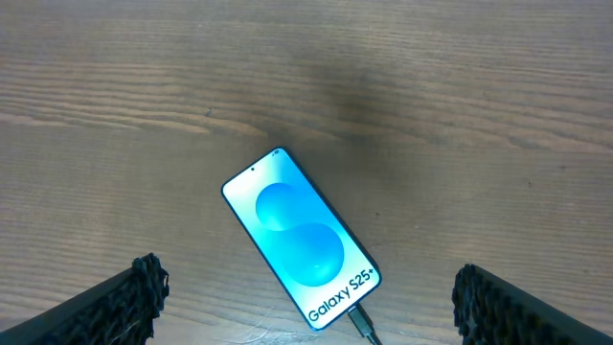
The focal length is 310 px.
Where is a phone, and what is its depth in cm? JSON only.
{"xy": [318, 259], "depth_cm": 26.9}
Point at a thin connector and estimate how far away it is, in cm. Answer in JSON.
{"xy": [358, 315], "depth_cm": 26.2}
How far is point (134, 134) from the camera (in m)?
0.33
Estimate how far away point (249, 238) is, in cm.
28.8
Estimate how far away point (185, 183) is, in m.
0.31
